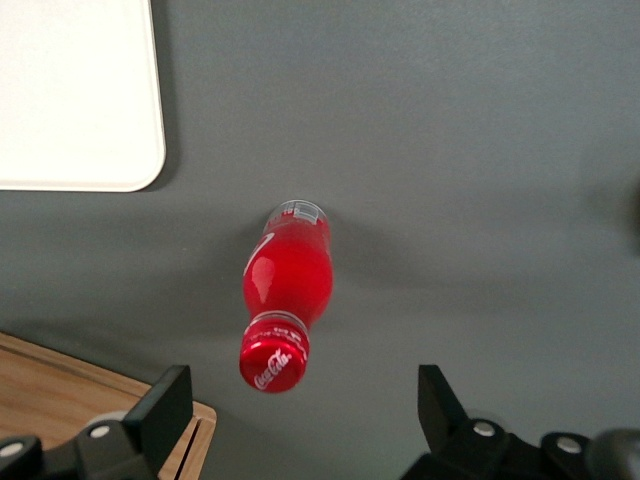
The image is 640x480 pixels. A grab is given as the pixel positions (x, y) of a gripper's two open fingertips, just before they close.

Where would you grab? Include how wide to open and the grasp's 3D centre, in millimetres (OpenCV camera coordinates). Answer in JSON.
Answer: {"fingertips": [[216, 326], [336, 305]], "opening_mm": 56, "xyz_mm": [-22, 35, 176]}

